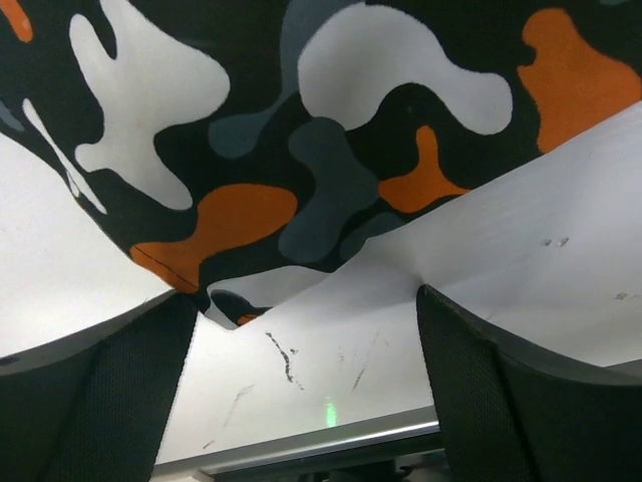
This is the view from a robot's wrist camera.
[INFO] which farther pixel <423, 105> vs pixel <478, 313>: pixel <478, 313>
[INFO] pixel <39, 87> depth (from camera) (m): 0.102
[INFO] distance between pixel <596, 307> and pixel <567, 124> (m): 0.079
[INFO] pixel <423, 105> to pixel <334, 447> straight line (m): 0.205
